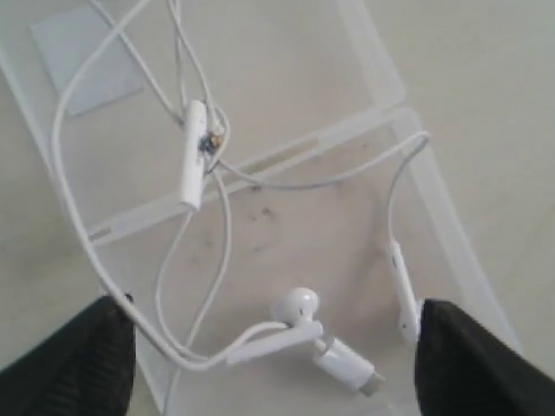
Input: Point to the inline capsule, then give the depth in m.
Output: column 192, row 152, 0.155m
Input: depth from camera for the spot at column 246, row 193
Output: 0.185m.
Input: In the actual world, the spot at column 546, row 173 is how far from the spot at column 155, row 285?
Output: 0.141m.
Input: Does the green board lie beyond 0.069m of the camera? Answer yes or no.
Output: There isn't a green board in this view.
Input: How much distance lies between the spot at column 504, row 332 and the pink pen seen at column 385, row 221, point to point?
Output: I don't see a pink pen.
